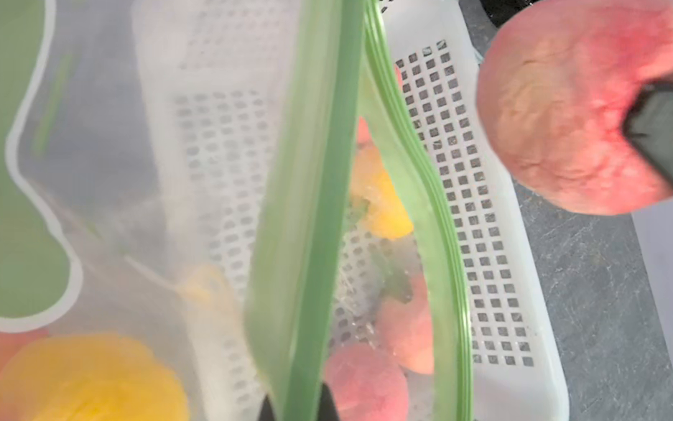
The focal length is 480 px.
(1) how far between the spot at pixel (x=266, y=404) and the spot at pixel (x=513, y=300)
Use centimetres. Roughly is fine. Answer in a sentence.
Solution: I'd say 35 cm.
(2) Say how far the spot at pixel (x=430, y=118) is from the spot at pixel (x=488, y=284). Use centimetres. Roughly is fine. Tell me briefly.
Solution: About 13 cm, straight-line.
(3) For this photo, is the spot at pixel (x=266, y=404) or the spot at pixel (x=430, y=118) closer to the camera? Tell me briefly.
Solution: Looks like the spot at pixel (x=266, y=404).
